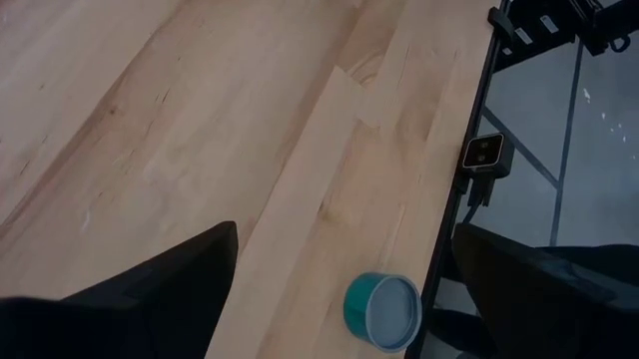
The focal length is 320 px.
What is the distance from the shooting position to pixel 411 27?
39.0 centimetres

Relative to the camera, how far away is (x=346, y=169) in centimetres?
31.5

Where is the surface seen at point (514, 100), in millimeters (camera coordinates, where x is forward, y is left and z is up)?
(2054, -1237, 529)

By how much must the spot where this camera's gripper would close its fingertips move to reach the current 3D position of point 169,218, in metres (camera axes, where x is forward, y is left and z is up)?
(0.122, 0.120, -0.007)

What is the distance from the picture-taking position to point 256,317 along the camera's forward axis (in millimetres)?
254

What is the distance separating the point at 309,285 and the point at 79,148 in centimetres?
19.9

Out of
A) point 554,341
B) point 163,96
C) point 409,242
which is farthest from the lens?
point 409,242

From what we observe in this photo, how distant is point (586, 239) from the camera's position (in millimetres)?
2314

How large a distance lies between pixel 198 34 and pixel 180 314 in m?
0.248

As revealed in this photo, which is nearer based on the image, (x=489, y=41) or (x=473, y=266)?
(x=473, y=266)

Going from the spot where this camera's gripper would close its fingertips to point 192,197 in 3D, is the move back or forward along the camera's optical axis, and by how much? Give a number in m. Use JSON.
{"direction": "forward", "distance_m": 0.132}

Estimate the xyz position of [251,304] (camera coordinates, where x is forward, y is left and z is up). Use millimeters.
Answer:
(253, 55, -96)

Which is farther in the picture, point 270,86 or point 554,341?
point 270,86

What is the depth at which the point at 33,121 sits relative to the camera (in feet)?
0.654

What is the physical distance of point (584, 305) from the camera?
0.061 meters

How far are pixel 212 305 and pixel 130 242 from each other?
16.5cm

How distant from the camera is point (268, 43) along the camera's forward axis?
11.37 inches

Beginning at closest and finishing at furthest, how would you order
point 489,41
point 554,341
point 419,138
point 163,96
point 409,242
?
point 554,341, point 163,96, point 409,242, point 419,138, point 489,41

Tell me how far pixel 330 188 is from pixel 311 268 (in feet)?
0.244

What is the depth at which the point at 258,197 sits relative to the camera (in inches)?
10.50

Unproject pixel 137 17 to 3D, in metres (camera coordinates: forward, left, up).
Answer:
(0.237, 0.137, 0.123)

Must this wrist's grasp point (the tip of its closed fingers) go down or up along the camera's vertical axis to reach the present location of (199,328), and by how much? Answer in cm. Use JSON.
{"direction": "down", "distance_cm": 1.7}

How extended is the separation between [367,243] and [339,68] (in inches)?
7.00

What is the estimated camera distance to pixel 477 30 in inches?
18.20

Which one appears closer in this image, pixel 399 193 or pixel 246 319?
pixel 246 319

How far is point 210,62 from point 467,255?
0.242m

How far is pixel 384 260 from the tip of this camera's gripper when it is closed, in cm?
23.0
